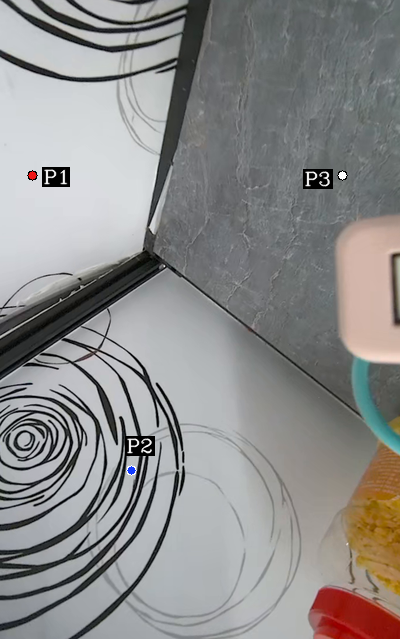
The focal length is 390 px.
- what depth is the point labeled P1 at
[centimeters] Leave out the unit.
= 34.8
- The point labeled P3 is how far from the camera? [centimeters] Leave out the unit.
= 29.6
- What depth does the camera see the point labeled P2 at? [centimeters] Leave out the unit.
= 44.8
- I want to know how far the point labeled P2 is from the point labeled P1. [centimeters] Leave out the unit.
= 31.9
